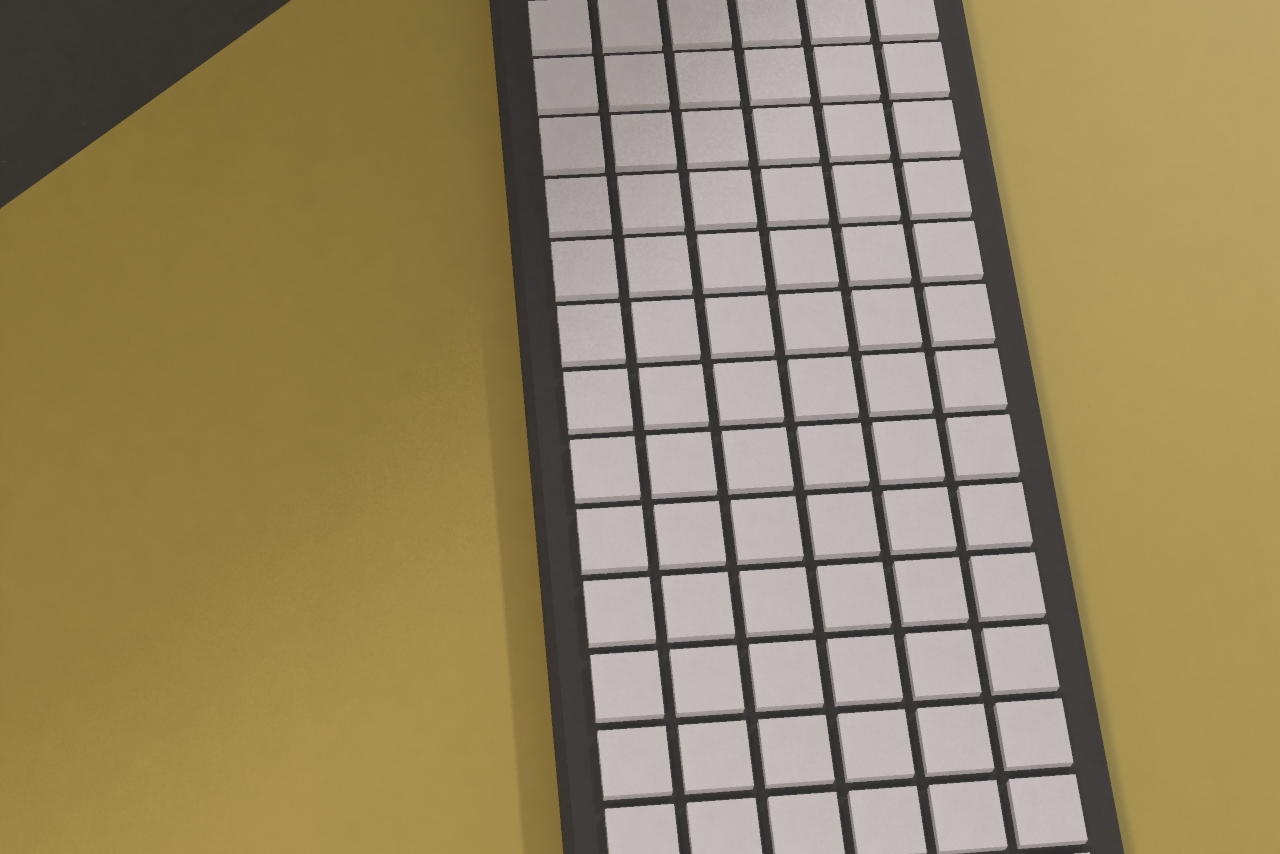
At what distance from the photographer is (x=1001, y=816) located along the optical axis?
58.0cm

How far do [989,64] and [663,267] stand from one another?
4.86 inches

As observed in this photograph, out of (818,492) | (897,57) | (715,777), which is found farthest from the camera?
(897,57)

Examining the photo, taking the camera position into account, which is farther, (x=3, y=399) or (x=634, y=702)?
(x=3, y=399)

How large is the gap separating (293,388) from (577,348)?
7.4cm

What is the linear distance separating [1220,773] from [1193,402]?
0.102 meters

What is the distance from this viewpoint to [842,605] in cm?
60.1

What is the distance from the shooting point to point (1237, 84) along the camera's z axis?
0.699 metres

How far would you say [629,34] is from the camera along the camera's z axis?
67.2cm

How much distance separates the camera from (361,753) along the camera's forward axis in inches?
23.38

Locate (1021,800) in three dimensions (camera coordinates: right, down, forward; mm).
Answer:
(89, 87, 582)

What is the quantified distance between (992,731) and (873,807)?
3.6cm

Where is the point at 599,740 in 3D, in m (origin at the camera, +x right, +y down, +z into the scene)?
(-0.009, 0.073, 0.581)

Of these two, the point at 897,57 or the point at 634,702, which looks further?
the point at 897,57

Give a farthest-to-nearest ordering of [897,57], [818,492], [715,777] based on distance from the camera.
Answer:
1. [897,57]
2. [818,492]
3. [715,777]

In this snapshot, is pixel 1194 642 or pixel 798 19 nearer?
pixel 1194 642

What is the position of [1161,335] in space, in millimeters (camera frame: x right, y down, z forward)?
(138, -24, 661)

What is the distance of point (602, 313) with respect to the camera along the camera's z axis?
633 mm

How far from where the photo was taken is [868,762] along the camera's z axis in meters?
0.583

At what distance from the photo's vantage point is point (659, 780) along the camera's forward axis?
1.896ft

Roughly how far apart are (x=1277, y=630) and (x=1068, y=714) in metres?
0.067

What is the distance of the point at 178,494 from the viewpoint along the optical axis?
0.621m

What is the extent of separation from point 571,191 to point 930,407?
10.9 centimetres
